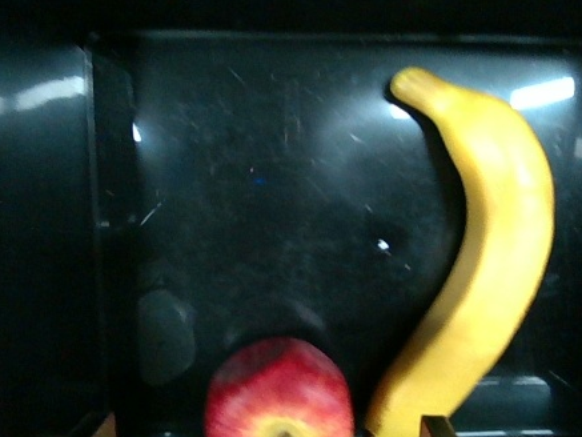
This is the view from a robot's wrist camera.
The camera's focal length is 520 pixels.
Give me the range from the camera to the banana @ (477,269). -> Approximately 24.2 cm.
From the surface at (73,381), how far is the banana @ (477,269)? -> Straight line: 19.9 cm.
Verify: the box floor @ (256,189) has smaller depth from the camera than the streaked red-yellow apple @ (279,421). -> No
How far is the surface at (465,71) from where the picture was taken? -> Roughly 26.8 cm from the viewpoint.
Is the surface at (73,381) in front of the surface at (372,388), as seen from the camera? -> Yes
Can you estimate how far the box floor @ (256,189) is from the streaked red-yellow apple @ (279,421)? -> Roughly 11.6 cm.
